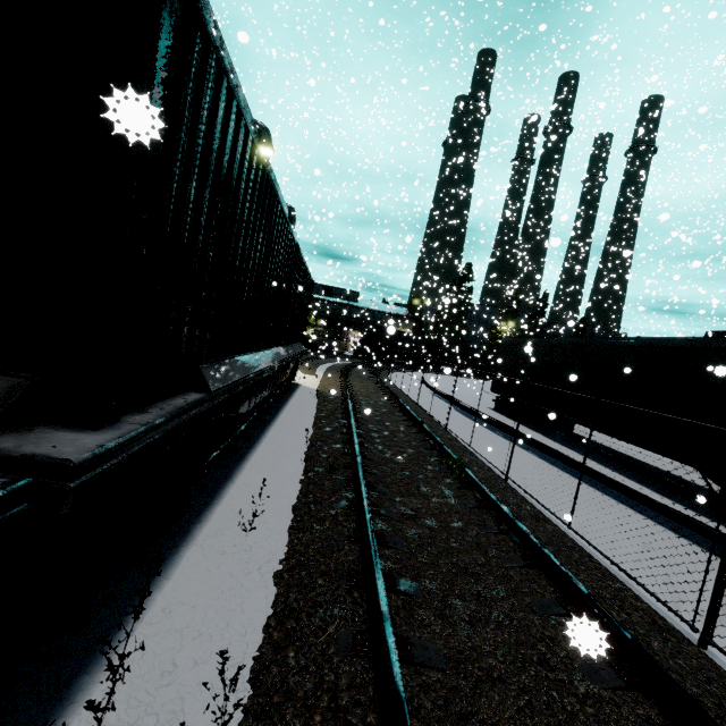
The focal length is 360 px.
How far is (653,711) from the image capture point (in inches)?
102

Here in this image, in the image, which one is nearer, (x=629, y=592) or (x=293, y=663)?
(x=293, y=663)

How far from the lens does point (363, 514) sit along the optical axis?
14.6 feet

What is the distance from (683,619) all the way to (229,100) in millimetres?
6675

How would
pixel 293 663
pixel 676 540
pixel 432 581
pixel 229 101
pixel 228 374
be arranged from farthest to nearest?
1. pixel 676 540
2. pixel 228 374
3. pixel 432 581
4. pixel 229 101
5. pixel 293 663

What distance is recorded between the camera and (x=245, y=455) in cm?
575

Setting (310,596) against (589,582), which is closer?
(310,596)

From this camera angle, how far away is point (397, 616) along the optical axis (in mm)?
3025

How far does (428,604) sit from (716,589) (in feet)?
9.50

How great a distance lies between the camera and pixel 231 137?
3.29 metres

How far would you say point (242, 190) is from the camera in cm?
374

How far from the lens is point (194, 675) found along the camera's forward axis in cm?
223

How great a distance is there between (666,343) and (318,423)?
893 centimetres

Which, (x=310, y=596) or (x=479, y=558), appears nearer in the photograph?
(x=310, y=596)

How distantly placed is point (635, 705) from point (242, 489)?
13.6ft

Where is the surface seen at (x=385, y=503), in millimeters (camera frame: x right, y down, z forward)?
(314, 1990, 5156)

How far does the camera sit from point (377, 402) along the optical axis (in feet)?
45.5

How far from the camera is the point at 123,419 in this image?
2.22 meters

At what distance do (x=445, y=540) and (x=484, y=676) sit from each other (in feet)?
6.01

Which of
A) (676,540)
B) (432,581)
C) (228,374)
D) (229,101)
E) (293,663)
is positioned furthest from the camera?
(676,540)

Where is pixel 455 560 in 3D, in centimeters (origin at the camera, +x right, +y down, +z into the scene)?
(103, 220, 404)

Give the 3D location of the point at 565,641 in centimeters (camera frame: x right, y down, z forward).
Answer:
(174, 239, 312)

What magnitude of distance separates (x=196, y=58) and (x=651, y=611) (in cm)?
657
